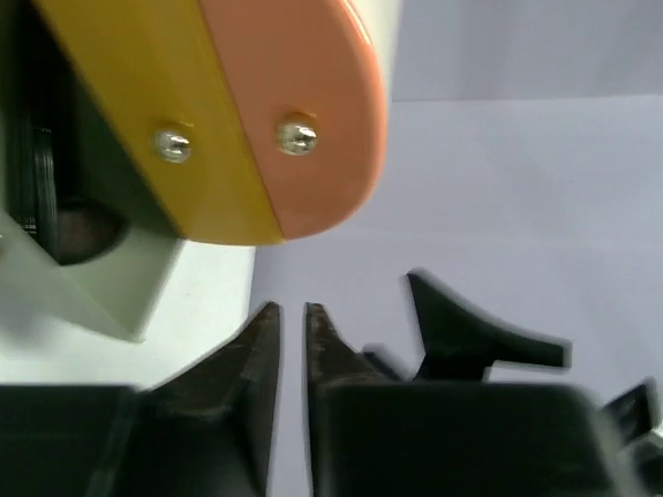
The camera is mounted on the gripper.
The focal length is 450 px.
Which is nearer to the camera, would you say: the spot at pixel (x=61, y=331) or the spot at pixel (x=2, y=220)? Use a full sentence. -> Of the spot at pixel (x=2, y=220) and the spot at pixel (x=61, y=331), the one nearer the lens is the spot at pixel (x=2, y=220).
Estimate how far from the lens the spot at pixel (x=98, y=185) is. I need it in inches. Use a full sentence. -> The spot at pixel (x=98, y=185) lies at roughly 13.0 inches from the camera.
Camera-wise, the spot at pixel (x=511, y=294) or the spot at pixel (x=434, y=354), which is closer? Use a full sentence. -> Between the spot at pixel (x=511, y=294) and the spot at pixel (x=434, y=354), the lens is nearest to the spot at pixel (x=434, y=354).
